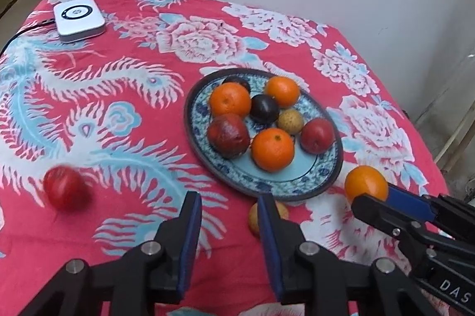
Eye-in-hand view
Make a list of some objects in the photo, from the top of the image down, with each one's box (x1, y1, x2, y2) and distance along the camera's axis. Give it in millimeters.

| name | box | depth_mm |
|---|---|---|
| blue patterned plate | [184, 68, 343, 202] | 204 |
| dark purple fruit | [250, 94, 280, 125] | 217 |
| round brown fruit | [277, 109, 305, 135] | 215 |
| red fruit | [207, 113, 250, 158] | 178 |
| red fruit | [300, 118, 335, 155] | 204 |
| red fruit | [43, 165, 90, 211] | 129 |
| round brown fruit | [248, 202, 289, 238] | 159 |

